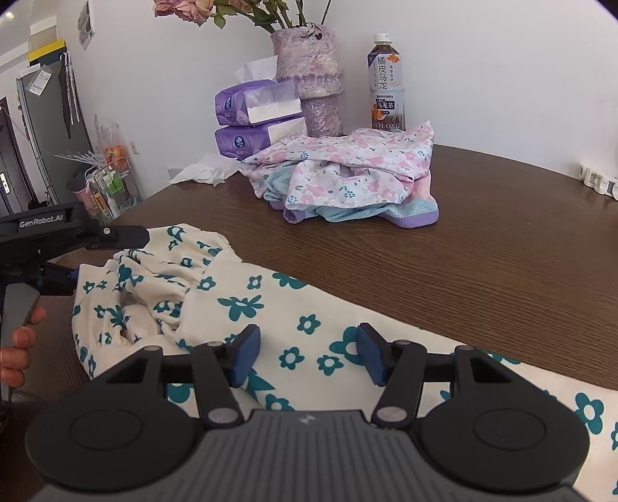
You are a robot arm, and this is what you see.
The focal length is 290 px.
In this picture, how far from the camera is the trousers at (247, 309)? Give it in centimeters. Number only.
18.5
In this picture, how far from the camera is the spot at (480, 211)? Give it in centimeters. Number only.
27.6
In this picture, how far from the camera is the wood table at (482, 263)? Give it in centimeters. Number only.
21.2
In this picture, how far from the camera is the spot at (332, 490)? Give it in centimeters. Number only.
3.4
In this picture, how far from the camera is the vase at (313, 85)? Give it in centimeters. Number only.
45.8
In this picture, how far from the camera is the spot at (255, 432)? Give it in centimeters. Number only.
4.8
